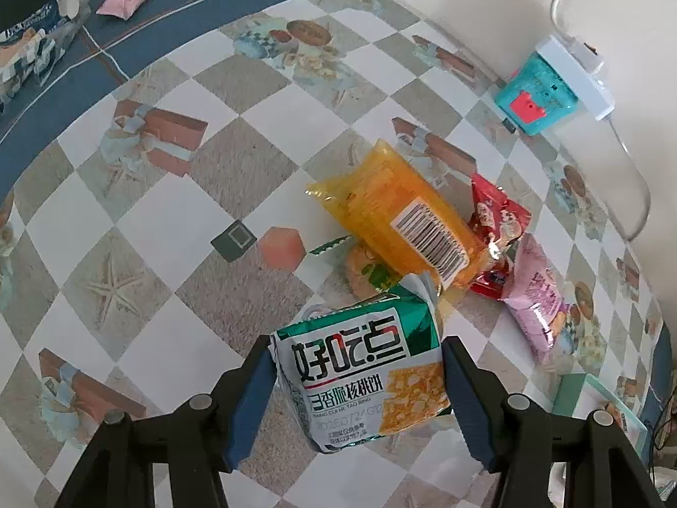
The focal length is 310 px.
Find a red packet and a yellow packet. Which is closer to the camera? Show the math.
Red packet: pixel (499, 221), depth ~ 21.4 cm
Yellow packet: pixel (384, 202), depth ~ 16.0 cm
Comparison: 16.0 < 21.4
Answer: yellow packet
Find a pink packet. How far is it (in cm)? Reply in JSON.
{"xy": [533, 296], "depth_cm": 20.3}
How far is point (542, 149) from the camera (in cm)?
33.6
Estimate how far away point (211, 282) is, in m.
0.173
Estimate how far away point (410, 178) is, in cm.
16.7
